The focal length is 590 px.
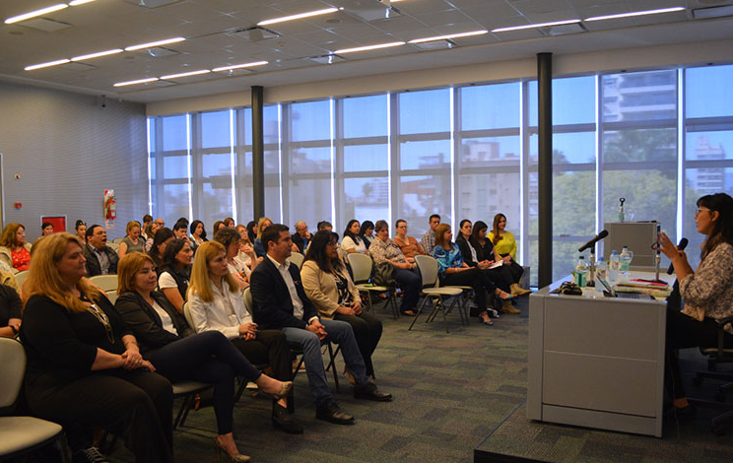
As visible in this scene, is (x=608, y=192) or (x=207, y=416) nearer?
(x=207, y=416)

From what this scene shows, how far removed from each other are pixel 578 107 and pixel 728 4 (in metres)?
3.05

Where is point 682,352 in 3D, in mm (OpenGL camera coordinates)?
(3061, -1170, -5666)

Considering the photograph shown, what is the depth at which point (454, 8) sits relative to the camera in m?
7.43

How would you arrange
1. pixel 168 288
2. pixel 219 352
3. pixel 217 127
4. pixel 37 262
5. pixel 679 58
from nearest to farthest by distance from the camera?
pixel 37 262
pixel 219 352
pixel 168 288
pixel 679 58
pixel 217 127

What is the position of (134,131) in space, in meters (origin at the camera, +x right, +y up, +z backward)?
(-5.46, 2.35, -14.11)

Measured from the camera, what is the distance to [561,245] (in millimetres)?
10296

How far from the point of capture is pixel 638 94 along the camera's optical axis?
9605 millimetres

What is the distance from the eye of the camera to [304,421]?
4031 mm

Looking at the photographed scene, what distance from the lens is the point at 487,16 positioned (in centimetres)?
773

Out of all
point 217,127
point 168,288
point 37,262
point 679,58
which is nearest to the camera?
point 37,262

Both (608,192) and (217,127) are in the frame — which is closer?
(608,192)

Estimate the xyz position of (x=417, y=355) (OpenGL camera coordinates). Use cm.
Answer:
(50, -122, -583)

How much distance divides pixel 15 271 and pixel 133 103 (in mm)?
8951

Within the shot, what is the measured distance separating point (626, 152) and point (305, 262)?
23.3 ft

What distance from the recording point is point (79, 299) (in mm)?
3010

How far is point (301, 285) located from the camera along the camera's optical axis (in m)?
4.53

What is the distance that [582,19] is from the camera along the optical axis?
7.85 m

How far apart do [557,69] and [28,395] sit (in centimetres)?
912

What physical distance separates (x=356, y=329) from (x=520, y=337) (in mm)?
2716

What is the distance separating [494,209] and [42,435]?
914 cm

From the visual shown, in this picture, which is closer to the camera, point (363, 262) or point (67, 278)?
point (67, 278)

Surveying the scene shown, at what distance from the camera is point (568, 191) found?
400 inches
